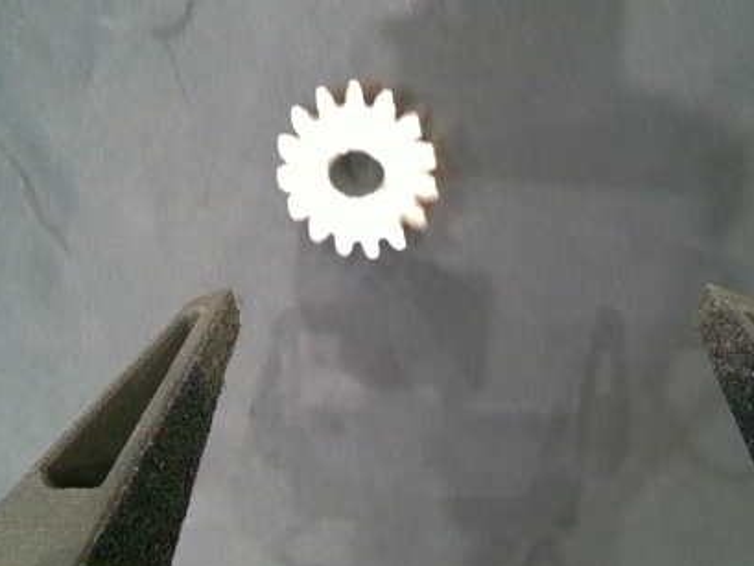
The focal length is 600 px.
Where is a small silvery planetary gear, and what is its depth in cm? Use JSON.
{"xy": [356, 181], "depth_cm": 17.1}
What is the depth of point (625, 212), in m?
0.17
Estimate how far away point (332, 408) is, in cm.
21.6
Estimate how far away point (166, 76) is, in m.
0.17
